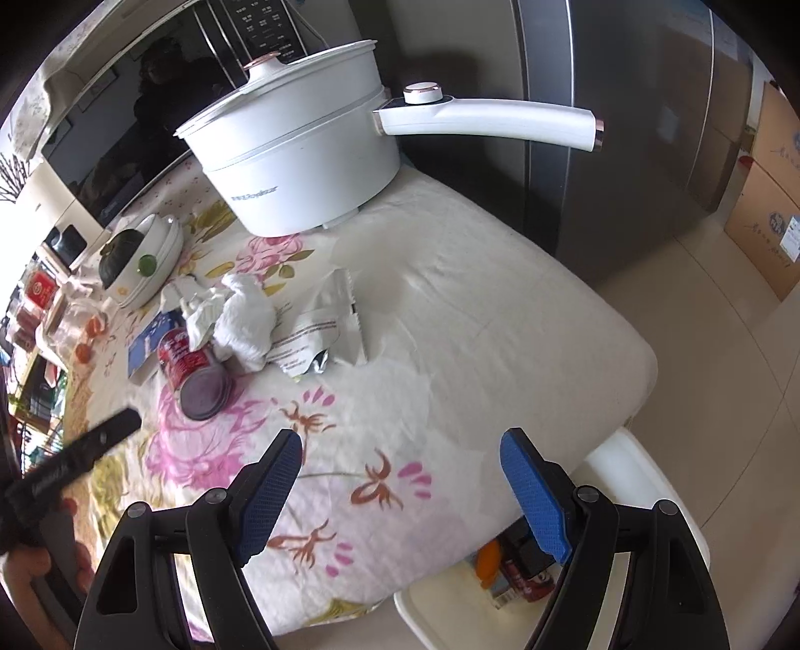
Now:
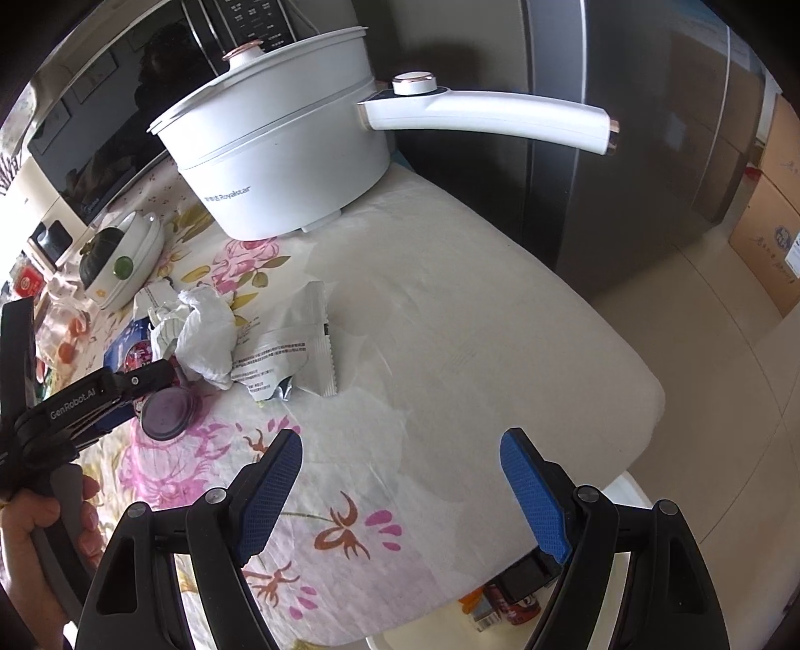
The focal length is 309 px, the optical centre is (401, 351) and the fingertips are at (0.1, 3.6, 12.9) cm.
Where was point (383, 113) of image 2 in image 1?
[396, 120]
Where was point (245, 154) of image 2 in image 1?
[273, 157]
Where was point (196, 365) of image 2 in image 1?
[241, 342]
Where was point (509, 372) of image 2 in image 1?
[521, 340]
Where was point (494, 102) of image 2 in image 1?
[495, 109]
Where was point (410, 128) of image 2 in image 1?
[421, 133]
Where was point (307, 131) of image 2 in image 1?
[330, 136]
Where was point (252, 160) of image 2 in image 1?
[279, 162]
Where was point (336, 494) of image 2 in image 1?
[371, 452]
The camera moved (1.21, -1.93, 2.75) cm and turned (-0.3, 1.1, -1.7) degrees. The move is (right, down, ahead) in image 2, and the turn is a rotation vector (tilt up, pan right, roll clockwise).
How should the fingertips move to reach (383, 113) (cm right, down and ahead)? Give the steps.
Same point in image 1: (396, 120)
Lens distortion: too large to triangulate
Estimated depth ≈ 19.7 cm
Right of the camera ≈ -1.5 cm
Down from the camera ≈ -19.5 cm
Offset = (right, down, depth) - fingertips = (-1.5, -19.5, 19.7) - (0.1, 3.6, 12.9) = (-1.6, -23.1, 6.8) cm
Between the fingers? no
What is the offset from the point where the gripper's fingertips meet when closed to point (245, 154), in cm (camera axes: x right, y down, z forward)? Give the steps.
Same point in image 1: (273, 157)
Lens distortion: too large to triangulate
Estimated depth ≈ 18.2 cm
Right of the camera ≈ -12.2 cm
Down from the camera ≈ -15.4 cm
Offset = (right, down, depth) - fingertips = (-12.2, -15.4, 18.2) - (0.1, 3.6, 12.9) = (-12.3, -19.0, 5.3) cm
Between the fingers? no
